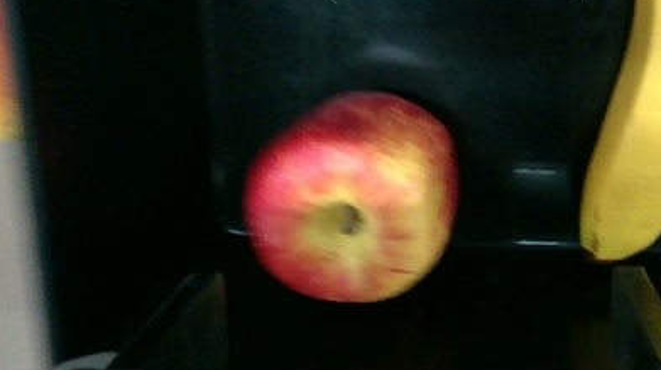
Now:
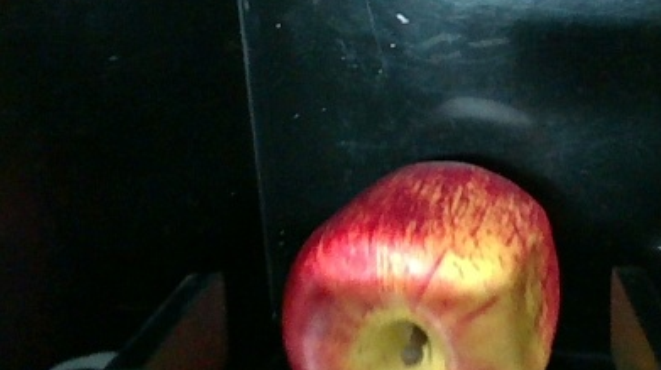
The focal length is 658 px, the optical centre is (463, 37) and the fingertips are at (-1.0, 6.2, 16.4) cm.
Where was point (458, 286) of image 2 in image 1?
[387, 178]
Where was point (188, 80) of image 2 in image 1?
[164, 18]
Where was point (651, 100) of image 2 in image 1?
[532, 50]
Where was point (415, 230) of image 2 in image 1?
[355, 138]
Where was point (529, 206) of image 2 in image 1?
[439, 127]
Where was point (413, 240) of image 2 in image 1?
[354, 145]
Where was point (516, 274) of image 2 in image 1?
[429, 171]
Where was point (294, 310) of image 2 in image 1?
[256, 197]
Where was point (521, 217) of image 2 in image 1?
[433, 133]
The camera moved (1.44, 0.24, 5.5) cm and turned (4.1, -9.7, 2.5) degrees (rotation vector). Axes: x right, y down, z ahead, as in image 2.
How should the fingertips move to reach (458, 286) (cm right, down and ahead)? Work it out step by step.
Same point in image 1: (387, 178)
Lens distortion: small
Without the rotation = (387, 178) rotated by (-4.1, 9.7, -2.5) degrees = (506, 228)
Parallax in y = 228 − 286 = -58 px
Pixels from centre = 228 − 37 = 191 px
Depth = (focal length × move down − pixels from centre × move ahead) / parallax = (658 × 0.24 − 191 × 5.5) / (-58) = (157.92 − 1050.5) / (-58) = -892.58 / (-58) = 15.4 cm
Right of the camera = (x − centre x) × depth / focal length = (458 − 463) × 15.4 / 658 = -0.1 cm
Down from the camera = (y − centre y) × depth / focal length = (286 − 37) × 15.4 / 658 = 5.8 cm
From the fingertips = (right, down, depth) − fingertips = (-0.1, 5.8, 15.4) − (-1.0, 6.2, 16.4) = (0.9, -0.4, -1.0) cm
Is that point where the fingertips would close? yes
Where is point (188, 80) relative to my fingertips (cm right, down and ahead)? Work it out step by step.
Same point in image 1: (164, 18)
Lens distortion: small
Without the rotation = (164, 18) rotated by (-4.1, 9.7, -2.5) degrees = (290, 75)
Parallax in x = 290 − 188 = 102 px
Pixels from centre = 290 − 463 = -173 px
Depth = (focal length × move right − pixels from centre × move ahead) / parallax = (658 × 1.44 − (-173) × 5.5) / 102 = (947.52 − (-951.5)) / 102 = 1899.02 / 102 = 18.6 cm
Right of the camera = (x − centre x) × depth / focal length = (188 − 463) × 18.6 / 658 = -7.8 cm
Down from the camera = (y − centre y) × depth / focal length = (80 − 37) × 18.6 / 658 = 1.2 cm
From the fingertips = (right, down, depth) − fingertips = (-7.8, 1.2, 18.6) − (-1.0, 6.2, 16.4) = (-6.8, -5.0, 2.2) cm
Is that point where the fingertips would close? no
